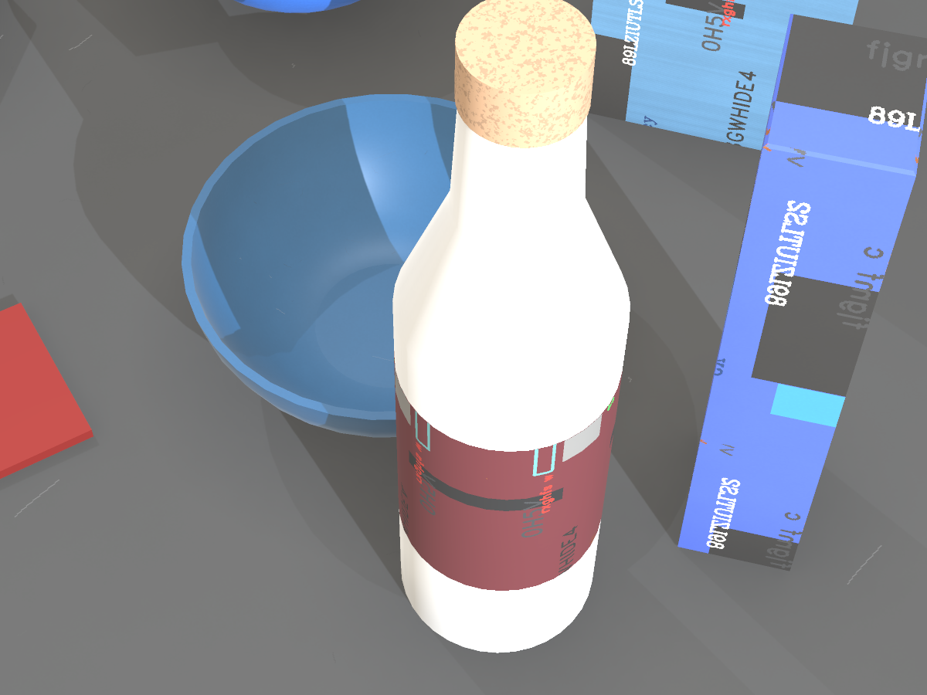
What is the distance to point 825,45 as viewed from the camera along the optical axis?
1.500ft

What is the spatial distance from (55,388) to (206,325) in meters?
0.069

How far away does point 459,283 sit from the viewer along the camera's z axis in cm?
44.7

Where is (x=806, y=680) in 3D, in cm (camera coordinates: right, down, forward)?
(10.3, 10.0, 57.0)

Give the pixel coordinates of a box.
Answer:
[805, 281]

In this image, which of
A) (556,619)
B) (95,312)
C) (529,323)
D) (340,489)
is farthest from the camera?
(95,312)

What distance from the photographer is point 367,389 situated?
623 mm

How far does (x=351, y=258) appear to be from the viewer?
0.654 meters

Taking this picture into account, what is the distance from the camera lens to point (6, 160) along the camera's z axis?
0.684 metres

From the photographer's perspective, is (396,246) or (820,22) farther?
(396,246)

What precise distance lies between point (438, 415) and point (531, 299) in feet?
0.162

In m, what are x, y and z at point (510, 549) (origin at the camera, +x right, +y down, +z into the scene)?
(0.013, 0.056, 0.521)

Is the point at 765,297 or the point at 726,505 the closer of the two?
the point at 765,297

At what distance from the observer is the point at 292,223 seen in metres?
0.648

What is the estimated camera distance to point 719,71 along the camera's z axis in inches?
26.12

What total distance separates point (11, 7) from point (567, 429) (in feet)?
1.163

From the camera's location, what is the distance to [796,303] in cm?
48.3

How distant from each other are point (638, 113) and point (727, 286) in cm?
7.9
